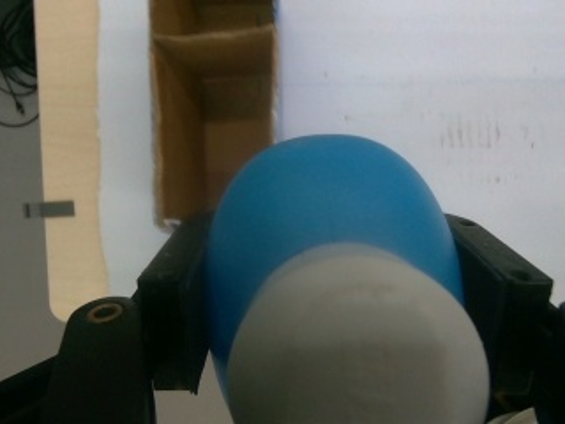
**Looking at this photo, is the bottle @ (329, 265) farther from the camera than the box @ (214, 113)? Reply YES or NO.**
NO

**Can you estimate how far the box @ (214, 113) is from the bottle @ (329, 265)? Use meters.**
About 0.416 meters, straight-line.

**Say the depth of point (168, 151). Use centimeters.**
32.2 centimeters, roughly.

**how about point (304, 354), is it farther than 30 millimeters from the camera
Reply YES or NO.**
YES

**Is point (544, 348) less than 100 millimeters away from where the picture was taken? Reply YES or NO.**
YES

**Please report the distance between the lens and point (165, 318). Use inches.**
Close to 2.9 inches.

